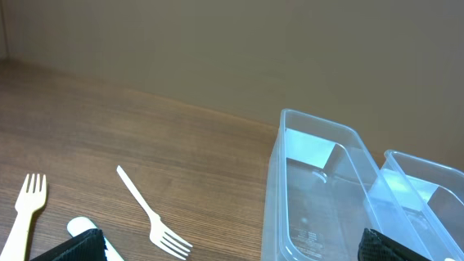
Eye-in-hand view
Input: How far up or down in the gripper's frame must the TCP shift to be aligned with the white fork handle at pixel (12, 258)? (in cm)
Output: down 11.6 centimeters
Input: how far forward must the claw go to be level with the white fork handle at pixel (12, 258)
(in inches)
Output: 3.7 inches
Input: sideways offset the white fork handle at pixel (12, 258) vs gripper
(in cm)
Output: left 19.3 centimeters
